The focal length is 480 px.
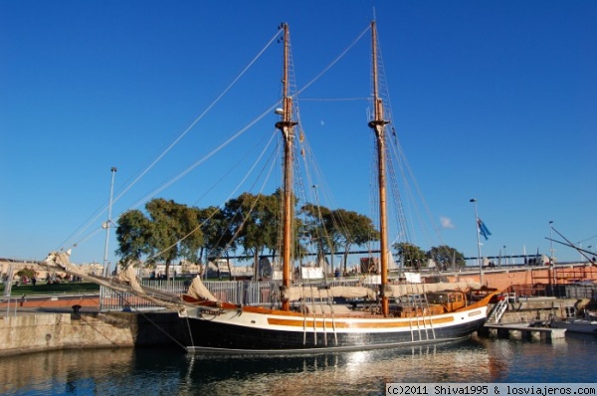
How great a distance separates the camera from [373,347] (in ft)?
108

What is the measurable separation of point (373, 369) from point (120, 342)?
1681 centimetres

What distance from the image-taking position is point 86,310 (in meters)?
34.8

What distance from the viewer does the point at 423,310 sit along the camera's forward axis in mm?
35812

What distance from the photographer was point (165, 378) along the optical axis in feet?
80.4

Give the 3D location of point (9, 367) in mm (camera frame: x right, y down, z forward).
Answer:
(-15586, 9148, 26016)

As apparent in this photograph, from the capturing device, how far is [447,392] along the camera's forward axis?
21.6 m

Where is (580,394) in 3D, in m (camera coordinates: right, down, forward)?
(12.36, 8.61, 21.14)

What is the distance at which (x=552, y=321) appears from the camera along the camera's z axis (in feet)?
145

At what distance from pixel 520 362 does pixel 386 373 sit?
30.4 ft

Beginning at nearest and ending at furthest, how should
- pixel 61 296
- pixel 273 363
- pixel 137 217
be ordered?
pixel 273 363 < pixel 61 296 < pixel 137 217

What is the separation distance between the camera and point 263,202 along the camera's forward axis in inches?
2717

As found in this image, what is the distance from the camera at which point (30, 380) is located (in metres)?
23.5

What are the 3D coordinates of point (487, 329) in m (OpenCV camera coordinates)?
(16.61, 11.61, 42.50)

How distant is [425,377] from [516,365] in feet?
23.1

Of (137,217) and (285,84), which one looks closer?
(285,84)

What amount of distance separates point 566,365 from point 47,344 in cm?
3130

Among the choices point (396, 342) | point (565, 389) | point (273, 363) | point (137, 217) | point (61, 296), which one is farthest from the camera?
point (137, 217)

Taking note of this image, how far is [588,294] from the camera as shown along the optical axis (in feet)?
187

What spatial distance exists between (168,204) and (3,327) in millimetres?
35482

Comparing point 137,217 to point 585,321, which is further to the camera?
point 137,217

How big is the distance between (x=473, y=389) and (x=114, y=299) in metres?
25.1

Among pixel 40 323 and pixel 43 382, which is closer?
pixel 43 382
